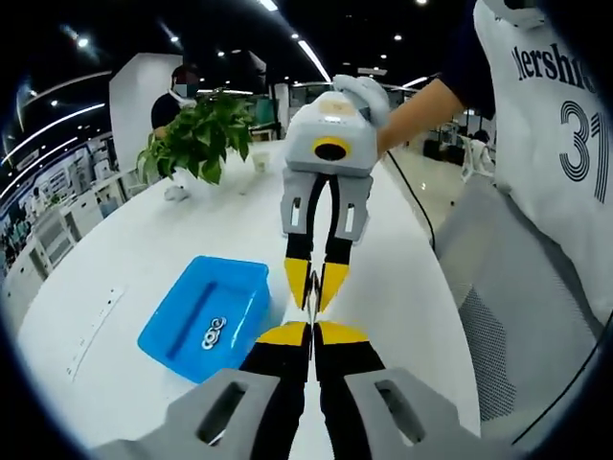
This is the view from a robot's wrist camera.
- Can you tell how far pixel x=295, y=90 is from the camera? Use mm. Tell me briefly.
- Pixel x=295, y=90 appears at a camera distance of 5160 millimetres.
- Is pixel x=360, y=102 farther from the camera than pixel x=135, y=229, or is it the other way around? Tell me briefly.
- Given pixel x=360, y=102 and pixel x=135, y=229, the farther one from the lens is pixel x=135, y=229.
- does pixel x=218, y=169 exceed 400 millimetres in distance from the camera
Return a boolean.
- true
- What's nearer the camera in this picture, pixel x=202, y=109 or pixel x=395, y=291? Tell me briefly.
- Between pixel x=202, y=109 and pixel x=395, y=291, the one closer to the camera is pixel x=395, y=291.
